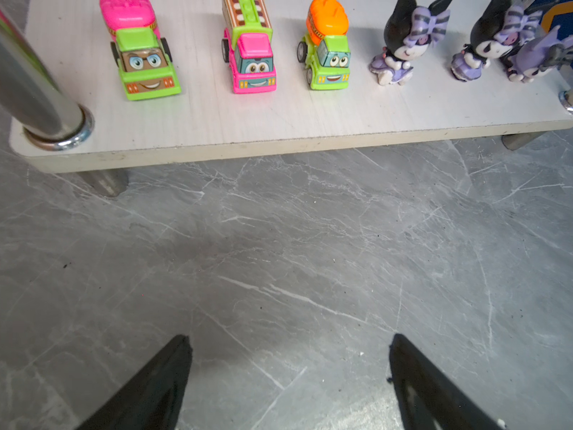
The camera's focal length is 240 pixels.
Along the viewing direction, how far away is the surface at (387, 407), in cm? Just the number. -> 18.1
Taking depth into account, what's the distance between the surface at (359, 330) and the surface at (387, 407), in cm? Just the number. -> 5.3
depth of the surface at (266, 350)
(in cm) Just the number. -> 17.7
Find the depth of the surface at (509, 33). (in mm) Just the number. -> 179
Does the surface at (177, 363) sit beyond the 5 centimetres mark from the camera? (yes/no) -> yes
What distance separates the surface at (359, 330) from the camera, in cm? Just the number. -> 19.6
